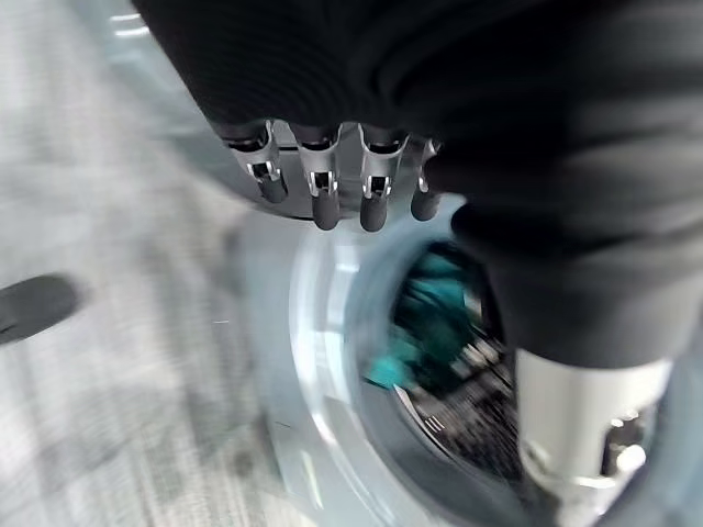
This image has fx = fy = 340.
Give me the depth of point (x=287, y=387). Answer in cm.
about 47.8 cm
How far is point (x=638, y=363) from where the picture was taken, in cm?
about 6.3 cm
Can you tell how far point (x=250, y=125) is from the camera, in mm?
about 104 mm
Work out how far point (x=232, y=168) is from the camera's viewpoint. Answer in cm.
about 31.8 cm
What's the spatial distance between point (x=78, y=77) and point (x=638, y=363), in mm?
about 693 mm
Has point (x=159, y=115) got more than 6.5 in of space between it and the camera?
yes
